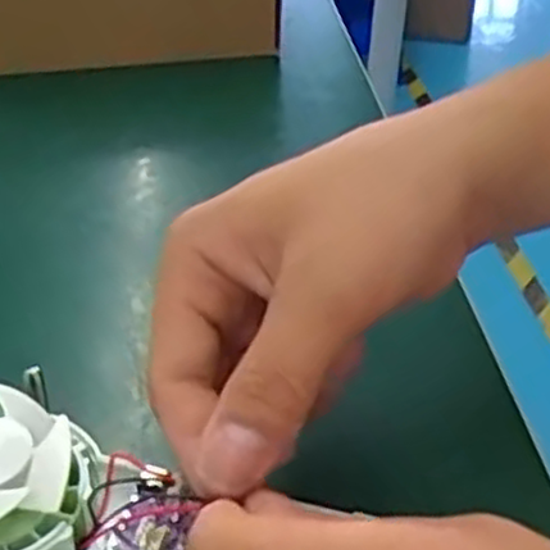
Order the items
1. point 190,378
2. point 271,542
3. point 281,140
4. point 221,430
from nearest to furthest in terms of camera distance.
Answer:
point 271,542 → point 221,430 → point 190,378 → point 281,140

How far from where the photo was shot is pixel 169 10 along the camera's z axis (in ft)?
1.85

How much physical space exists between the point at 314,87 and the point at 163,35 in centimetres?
11.7

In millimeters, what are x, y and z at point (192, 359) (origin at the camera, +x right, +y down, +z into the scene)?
(-23, 24, 251)

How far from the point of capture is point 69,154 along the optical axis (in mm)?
572

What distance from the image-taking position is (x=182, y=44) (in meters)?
0.58

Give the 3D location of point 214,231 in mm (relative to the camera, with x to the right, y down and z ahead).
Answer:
(-17, -12, 251)

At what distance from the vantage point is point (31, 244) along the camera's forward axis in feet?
2.01

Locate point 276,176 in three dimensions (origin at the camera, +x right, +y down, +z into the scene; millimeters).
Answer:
(0, -29, 262)

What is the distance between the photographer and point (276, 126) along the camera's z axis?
63.1 cm

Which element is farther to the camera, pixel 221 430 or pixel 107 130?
pixel 107 130

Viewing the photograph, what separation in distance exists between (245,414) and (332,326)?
0.103ft

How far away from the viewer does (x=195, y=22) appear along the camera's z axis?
1.888ft

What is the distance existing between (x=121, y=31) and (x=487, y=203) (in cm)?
35.5

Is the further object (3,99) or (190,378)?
(3,99)

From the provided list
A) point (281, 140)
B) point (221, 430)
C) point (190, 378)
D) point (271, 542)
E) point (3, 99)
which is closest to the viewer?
point (271, 542)

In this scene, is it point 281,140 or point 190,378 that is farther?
point 281,140

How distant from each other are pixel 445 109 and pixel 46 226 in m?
0.40

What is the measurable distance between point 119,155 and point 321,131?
0.492 feet

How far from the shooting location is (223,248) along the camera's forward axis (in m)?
0.25

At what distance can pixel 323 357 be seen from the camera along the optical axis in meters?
0.23

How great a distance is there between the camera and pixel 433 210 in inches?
9.67

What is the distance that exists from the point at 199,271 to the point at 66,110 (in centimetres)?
35.7
